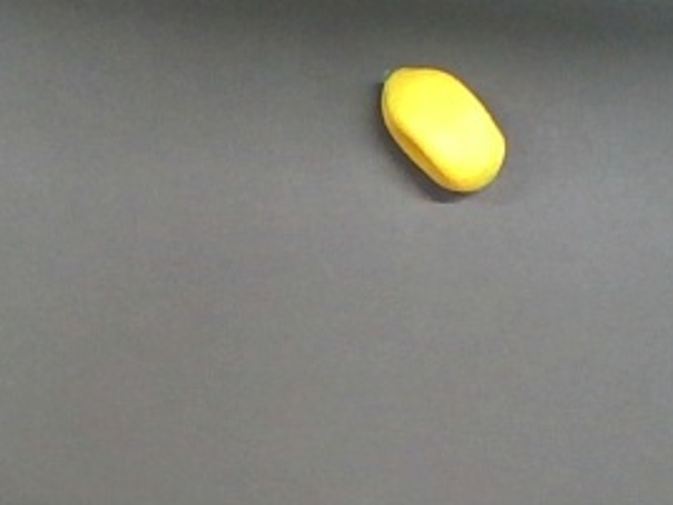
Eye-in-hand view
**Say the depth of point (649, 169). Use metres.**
Looking through the camera, point (649, 169) is about 0.60 metres away.

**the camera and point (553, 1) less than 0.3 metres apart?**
No

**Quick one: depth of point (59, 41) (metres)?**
The depth of point (59, 41) is 0.57 metres.

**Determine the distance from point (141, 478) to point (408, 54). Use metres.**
A straight line from point (141, 478) to point (408, 54) would be 0.29 metres long.

